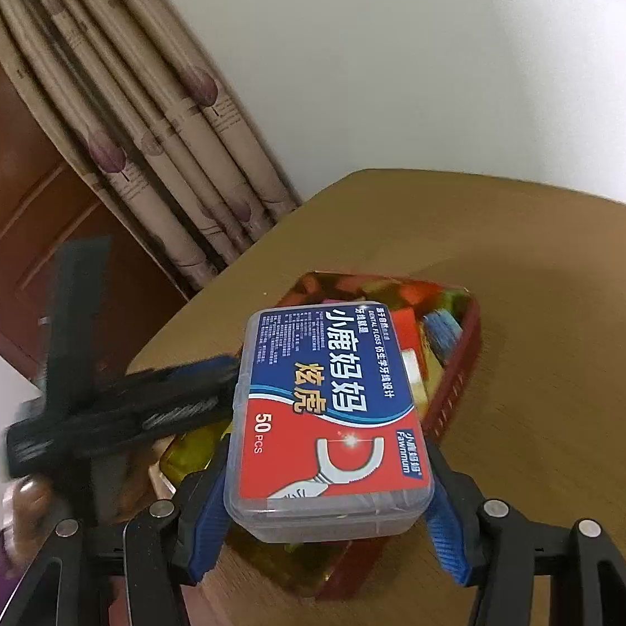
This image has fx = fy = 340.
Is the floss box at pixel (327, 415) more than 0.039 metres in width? yes
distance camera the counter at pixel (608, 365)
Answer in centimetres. 21.1 centimetres
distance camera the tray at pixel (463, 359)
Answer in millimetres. 228 millimetres
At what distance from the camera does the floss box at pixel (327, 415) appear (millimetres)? 102 millimetres
